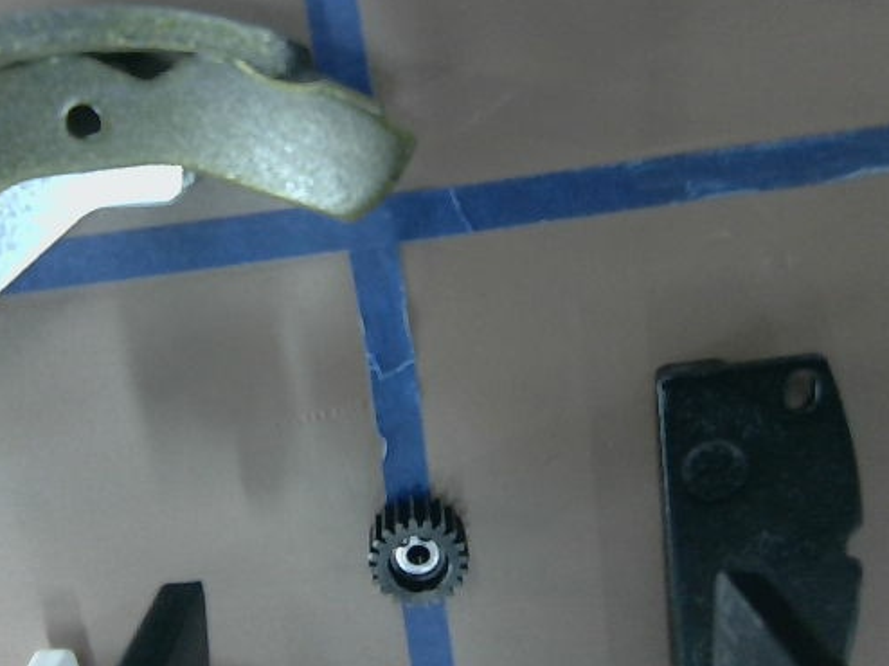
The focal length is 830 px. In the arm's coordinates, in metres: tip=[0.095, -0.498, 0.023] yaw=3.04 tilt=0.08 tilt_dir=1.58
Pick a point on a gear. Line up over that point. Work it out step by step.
Gear: at (418, 549)
Spot straight below the gripper: (447, 543)
Offset right in the picture: about -0.006 m
Offset up in the picture: about -0.002 m
Picture right, in the arm's axes = (cos(yaw), sin(yaw)) = (cos(3.04), sin(3.04)) = (-0.995, 0.101)
Picture up, in the arm's axes = (-sin(yaw), cos(yaw)) = (-0.101, -0.995)
Move = offset right * picture right + offset up * picture up = -0.006 * (-0.995, 0.101) + (-0.002) * (-0.101, -0.995) = (0.006, 0.001) m
New position = tip + move = (0.095, -0.498) + (0.006, 0.001) = (0.101, -0.497) m
Length of the move = sqrt(0.006^2 + 0.001^2) = 0.006 m
Lined up to begin with (within 0.02 m)? 0.006 < 0.02, so yes
